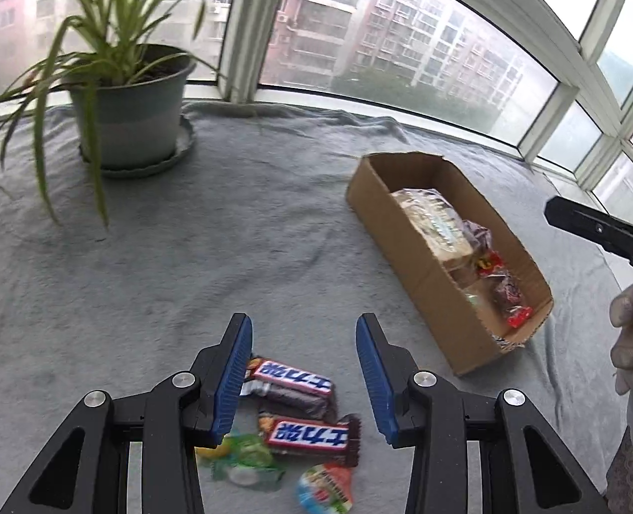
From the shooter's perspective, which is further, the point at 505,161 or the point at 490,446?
the point at 505,161

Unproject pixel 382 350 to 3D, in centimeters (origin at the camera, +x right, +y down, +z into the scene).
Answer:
(2.1, 3.0, 9.3)

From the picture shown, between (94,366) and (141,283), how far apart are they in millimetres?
82

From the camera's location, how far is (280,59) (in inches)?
16.98

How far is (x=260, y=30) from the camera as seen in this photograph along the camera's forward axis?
0.332 m

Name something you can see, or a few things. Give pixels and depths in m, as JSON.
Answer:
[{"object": "grey blanket", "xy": [159, 270], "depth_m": 0.238}, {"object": "round jelly cup", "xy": [324, 492], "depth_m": 0.157}, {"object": "plant", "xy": [129, 100], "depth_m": 0.211}, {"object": "green candy", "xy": [247, 457], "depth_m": 0.160}, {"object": "box", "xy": [403, 250], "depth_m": 0.296}, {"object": "bread pack", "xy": [433, 220], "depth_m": 0.323}]

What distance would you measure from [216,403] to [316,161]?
0.374 m

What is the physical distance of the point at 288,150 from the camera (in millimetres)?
400

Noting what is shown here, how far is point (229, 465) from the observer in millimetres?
156

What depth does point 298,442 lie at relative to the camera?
174mm

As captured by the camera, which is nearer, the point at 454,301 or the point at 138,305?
the point at 138,305

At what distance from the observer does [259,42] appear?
1.166 feet

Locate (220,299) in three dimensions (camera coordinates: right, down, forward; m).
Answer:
(-0.078, 0.036, 0.241)

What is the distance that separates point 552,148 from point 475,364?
1116mm

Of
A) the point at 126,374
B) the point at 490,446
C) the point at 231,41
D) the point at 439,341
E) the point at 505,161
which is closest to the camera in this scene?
the point at 490,446

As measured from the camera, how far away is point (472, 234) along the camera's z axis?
33.6 cm

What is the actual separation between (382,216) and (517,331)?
8.33 inches

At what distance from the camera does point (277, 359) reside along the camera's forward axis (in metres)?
0.227
